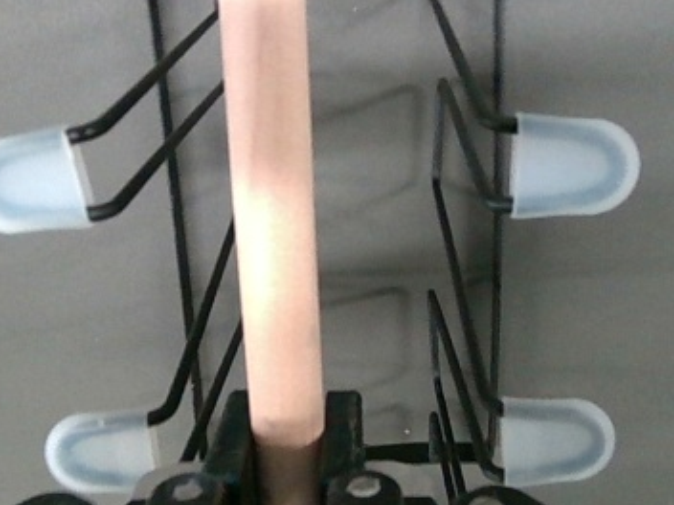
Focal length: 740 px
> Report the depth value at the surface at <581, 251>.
30.5 cm
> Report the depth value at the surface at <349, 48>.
27.9 cm
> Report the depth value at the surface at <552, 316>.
31.7 cm
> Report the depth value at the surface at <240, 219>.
12.8 cm
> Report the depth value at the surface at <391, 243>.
30.8 cm
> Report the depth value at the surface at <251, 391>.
14.0 cm
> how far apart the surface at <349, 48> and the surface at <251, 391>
17.5 cm
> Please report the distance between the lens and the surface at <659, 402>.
33.0 cm
